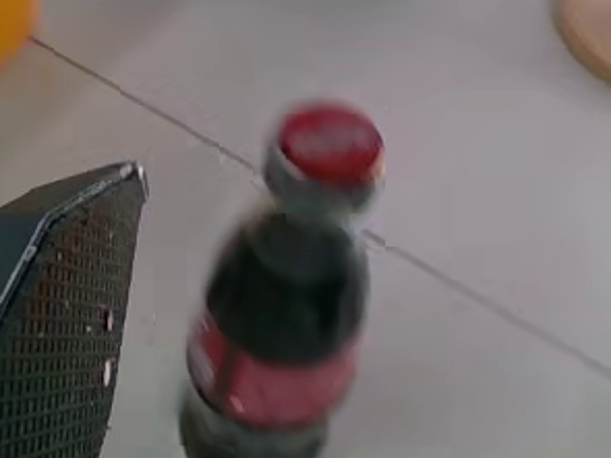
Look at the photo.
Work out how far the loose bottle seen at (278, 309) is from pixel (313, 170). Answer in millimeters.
Approximately 51mm.

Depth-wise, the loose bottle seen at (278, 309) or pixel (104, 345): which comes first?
Going with pixel (104, 345).

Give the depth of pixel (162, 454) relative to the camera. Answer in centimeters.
Maybe 32.5cm.

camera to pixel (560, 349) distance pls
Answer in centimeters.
That's 39.0cm.

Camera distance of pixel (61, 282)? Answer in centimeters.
It's 7.8cm away.

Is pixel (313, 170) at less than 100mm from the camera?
No

